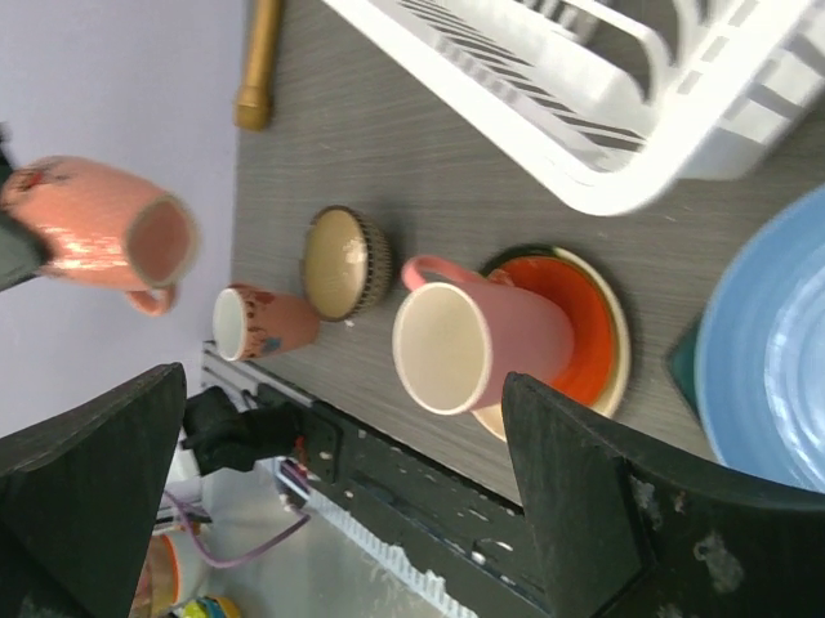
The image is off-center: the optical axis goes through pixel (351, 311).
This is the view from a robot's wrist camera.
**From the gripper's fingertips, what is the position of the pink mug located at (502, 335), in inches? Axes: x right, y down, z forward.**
(3.5, -0.1, 6.8)

